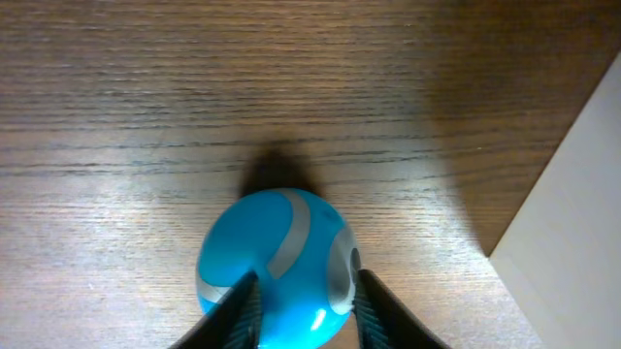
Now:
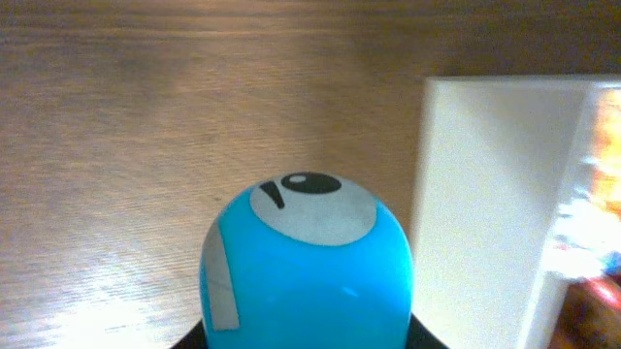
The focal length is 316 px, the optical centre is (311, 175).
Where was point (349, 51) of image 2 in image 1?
out of view
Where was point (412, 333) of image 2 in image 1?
on the gripper
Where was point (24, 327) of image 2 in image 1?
out of view
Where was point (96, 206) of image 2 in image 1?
out of view
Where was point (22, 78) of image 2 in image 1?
out of view
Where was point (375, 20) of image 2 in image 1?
out of view
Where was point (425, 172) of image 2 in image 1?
out of view
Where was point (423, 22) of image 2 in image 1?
out of view
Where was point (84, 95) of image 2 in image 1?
out of view
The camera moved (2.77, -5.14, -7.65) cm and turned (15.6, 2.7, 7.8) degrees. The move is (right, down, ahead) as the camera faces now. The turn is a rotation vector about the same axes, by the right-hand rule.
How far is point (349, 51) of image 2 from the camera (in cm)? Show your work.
Match in image 1: out of view, so can't triangulate
Depth ≈ 16.0 cm
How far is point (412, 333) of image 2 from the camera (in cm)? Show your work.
Match in image 1: it moves with the camera, so can't triangulate
Depth ≈ 5.9 cm
